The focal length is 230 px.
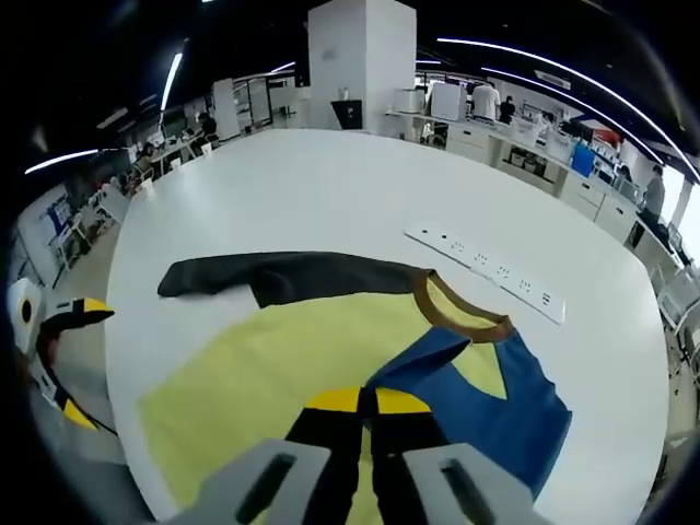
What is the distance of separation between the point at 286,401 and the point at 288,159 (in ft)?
2.578

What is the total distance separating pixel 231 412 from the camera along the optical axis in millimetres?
179

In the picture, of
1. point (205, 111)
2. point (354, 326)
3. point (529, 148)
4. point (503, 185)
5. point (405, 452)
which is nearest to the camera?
point (405, 452)

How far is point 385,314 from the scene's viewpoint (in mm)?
262

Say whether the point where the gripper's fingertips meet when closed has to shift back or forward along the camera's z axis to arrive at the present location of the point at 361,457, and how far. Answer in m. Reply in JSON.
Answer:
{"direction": "forward", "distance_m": 0.027}

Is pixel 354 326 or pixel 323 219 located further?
pixel 323 219

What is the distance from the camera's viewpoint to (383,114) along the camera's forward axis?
222.3cm

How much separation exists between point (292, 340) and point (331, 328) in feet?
0.152

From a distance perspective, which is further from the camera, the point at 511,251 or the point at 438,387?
the point at 511,251

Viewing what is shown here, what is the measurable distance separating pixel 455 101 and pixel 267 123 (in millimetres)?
5249

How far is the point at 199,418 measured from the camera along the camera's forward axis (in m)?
0.167

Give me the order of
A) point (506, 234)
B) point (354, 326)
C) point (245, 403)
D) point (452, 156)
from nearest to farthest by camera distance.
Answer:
point (245, 403) < point (354, 326) < point (506, 234) < point (452, 156)

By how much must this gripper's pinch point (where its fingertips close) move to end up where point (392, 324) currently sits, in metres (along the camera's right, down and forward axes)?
(0.022, -0.005, 0.126)

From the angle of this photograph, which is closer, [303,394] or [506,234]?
[303,394]

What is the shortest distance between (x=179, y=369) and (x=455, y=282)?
0.385m

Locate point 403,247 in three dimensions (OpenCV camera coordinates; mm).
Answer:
(63, -49, 354)

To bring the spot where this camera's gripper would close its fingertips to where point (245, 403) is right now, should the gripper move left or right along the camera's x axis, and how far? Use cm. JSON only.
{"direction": "left", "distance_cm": 13.0}

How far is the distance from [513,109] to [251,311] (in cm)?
642.2

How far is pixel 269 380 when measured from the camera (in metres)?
0.207

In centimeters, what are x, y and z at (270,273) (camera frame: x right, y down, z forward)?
(-12.4, -0.7, 29.4)

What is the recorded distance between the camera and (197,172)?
794mm

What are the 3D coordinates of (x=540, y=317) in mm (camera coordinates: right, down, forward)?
(254, 55, 253)

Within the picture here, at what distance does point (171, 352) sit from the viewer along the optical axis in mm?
218

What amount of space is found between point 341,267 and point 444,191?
13.92 inches

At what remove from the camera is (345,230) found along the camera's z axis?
1.270ft

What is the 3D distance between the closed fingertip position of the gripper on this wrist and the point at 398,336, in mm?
118

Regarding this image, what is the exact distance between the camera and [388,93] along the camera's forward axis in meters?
2.084
